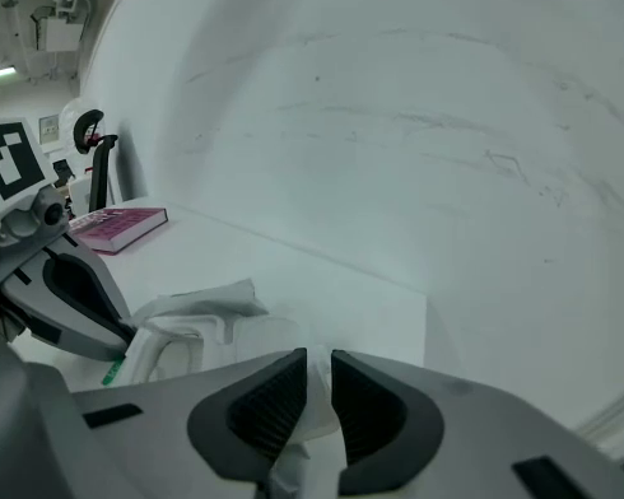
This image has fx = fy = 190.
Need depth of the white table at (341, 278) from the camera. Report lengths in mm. 260 mm
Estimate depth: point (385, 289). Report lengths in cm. 24.2 cm
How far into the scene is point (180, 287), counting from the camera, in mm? 217 mm
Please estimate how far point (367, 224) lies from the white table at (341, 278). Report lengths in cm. 8.0 cm
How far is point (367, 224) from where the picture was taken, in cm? 24.7 cm
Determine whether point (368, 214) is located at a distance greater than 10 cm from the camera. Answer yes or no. yes
